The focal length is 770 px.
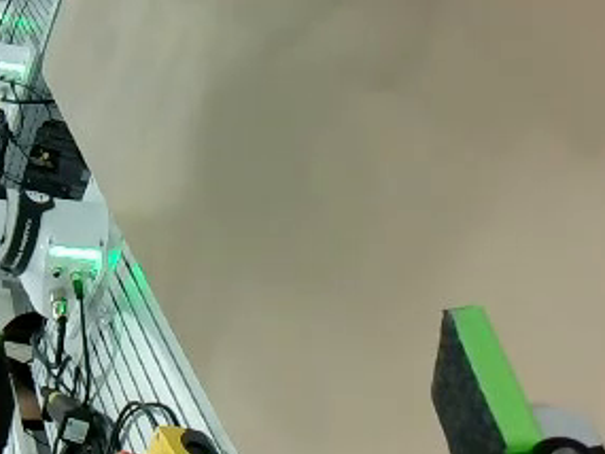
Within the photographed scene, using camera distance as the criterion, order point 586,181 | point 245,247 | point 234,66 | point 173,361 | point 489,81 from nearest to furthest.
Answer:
point 586,181 → point 489,81 → point 245,247 → point 234,66 → point 173,361

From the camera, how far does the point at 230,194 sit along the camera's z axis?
0.55m

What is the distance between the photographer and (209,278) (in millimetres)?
551

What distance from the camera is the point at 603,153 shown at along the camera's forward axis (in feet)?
0.96

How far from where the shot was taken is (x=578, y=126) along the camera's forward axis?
0.31 metres

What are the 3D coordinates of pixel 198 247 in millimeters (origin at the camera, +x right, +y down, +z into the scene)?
(-77, 16, 574)

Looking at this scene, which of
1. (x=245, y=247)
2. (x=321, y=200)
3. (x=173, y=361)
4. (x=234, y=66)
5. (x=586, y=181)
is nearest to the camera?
(x=586, y=181)

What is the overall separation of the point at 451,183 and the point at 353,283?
0.08 m

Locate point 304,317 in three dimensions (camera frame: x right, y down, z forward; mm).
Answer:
(2, 52, 443)

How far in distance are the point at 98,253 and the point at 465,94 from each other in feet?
2.99

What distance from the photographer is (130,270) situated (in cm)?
106.9

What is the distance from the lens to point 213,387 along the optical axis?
0.51m

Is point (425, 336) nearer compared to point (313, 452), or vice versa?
point (425, 336)

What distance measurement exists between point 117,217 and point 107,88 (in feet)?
0.66

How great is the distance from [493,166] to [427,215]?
44mm

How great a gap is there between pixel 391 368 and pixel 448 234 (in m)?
0.07

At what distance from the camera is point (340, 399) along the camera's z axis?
40.0cm

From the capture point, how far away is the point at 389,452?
36.1 cm

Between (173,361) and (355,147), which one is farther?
(173,361)

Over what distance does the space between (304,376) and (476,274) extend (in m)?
0.13

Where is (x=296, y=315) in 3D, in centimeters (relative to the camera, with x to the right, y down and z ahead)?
(-0.3, 5.2, 45.1)

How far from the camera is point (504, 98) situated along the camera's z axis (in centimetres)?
34.5

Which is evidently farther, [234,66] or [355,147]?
[234,66]
